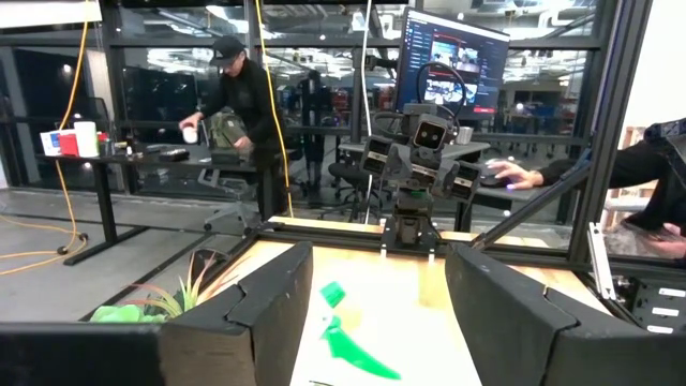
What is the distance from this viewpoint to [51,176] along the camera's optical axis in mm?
3662

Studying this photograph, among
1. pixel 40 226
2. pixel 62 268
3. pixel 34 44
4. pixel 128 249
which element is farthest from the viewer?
pixel 34 44

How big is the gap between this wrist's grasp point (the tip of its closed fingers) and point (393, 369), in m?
0.413

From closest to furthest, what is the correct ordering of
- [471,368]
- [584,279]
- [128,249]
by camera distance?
1. [471,368]
2. [584,279]
3. [128,249]

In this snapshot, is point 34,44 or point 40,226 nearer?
point 40,226

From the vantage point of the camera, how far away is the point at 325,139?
3413 millimetres

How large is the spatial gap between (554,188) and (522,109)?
285.3 cm

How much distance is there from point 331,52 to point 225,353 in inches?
137.27

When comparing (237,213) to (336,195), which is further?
(336,195)

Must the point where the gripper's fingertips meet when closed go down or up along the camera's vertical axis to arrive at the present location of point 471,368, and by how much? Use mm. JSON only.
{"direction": "down", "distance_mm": 213}

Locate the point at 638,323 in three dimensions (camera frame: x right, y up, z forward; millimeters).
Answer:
(490, -212, 576)

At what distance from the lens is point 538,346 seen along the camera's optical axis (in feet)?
0.205

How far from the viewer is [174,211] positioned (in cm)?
337.0

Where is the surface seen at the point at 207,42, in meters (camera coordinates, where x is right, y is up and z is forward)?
(-1.349, 1.502, 3.352)

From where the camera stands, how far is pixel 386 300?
622 millimetres

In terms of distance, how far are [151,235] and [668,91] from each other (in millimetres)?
4215

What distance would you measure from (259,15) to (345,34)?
0.786m

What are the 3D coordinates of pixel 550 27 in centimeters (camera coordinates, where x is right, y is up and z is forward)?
(180.6, 149.8, 303.6)

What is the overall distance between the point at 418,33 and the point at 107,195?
250.9 cm

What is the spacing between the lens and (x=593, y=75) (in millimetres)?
3031

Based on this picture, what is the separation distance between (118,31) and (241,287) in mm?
4342

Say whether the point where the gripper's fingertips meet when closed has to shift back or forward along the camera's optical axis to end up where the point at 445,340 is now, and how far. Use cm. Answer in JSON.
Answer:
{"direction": "forward", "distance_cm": 41.2}

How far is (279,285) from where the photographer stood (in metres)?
0.074

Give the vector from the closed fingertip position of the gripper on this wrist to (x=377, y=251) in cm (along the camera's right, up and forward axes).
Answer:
(6.5, -11.0, 71.4)

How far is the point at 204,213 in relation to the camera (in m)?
3.353

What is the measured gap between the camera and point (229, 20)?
333.8 cm

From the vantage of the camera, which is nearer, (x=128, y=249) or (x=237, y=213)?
(x=128, y=249)
